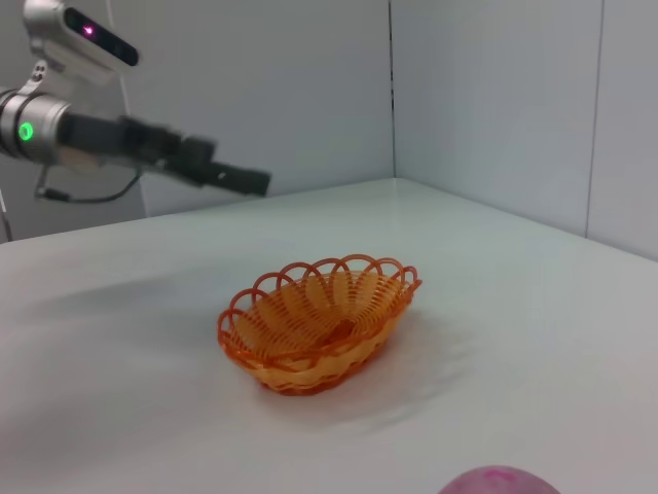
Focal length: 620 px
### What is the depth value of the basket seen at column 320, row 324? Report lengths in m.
0.490 meters, roughly.

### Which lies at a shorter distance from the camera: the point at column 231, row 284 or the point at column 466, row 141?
Should be the point at column 231, row 284.

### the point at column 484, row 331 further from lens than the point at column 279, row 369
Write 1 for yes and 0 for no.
1

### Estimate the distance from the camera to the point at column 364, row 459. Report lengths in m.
The camera is 0.346 meters from the point at column 364, row 459.

